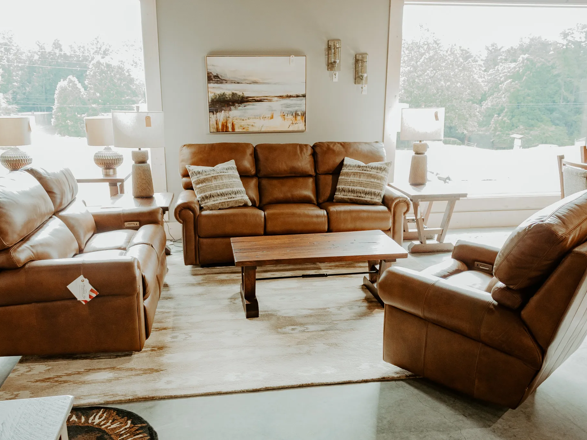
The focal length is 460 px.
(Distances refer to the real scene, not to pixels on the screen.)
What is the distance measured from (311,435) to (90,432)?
944 mm

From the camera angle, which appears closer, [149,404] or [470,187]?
[149,404]

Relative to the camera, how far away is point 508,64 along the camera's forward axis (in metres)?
5.15

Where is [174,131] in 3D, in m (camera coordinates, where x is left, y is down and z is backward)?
(1.20, -0.90, -4.63)

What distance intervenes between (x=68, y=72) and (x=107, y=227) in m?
1.90

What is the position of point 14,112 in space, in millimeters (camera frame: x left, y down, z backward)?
(2626, -1009, -4286)

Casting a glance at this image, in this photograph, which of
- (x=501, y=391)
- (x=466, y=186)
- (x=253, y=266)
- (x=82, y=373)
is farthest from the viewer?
(x=466, y=186)

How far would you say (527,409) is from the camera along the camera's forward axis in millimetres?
2129

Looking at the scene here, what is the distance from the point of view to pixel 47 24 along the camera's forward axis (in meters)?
4.26

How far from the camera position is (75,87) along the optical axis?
4442 millimetres

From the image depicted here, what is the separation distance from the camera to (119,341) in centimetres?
247

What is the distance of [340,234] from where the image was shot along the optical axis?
3.44 m

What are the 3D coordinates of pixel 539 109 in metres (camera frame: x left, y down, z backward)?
(-2.83, -1.27, -5.33)

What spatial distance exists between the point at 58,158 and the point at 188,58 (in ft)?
5.39

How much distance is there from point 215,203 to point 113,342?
1.72 meters

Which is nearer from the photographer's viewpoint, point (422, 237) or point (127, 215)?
point (127, 215)

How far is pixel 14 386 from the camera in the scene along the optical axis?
227 centimetres

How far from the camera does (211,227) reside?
3839 mm

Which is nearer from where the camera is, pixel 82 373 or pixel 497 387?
pixel 497 387

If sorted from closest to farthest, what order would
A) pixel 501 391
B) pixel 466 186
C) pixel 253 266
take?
pixel 501 391 → pixel 253 266 → pixel 466 186

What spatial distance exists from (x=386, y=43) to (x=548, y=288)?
3648mm

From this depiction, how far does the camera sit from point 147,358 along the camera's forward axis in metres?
2.53

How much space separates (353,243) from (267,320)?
805 millimetres
